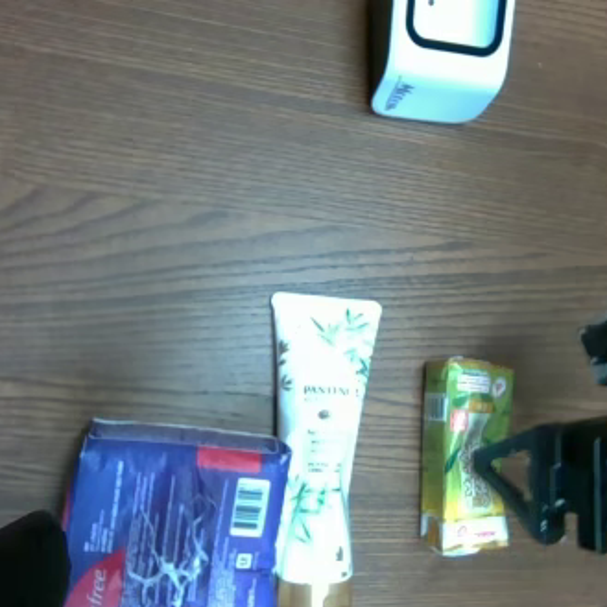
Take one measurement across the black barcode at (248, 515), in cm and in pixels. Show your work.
Physical span: about 3.4 cm
Endpoints: (245, 536), (254, 477)
Span in pixels = sqrt((254 - 245)^2 + (536 - 477)^2) = 60 px
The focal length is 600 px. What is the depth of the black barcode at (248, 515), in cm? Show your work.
Depth = focal length * physical span / span in pixels = 600 * 3.4 / 60 = 34.0 cm
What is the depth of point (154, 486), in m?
0.33
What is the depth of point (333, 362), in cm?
40.0
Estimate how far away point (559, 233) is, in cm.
49.6
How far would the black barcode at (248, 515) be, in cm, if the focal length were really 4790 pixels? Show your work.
Depth = focal length * physical span / span in pixels = 4790 * 3.4 / 60 = 271.4 cm
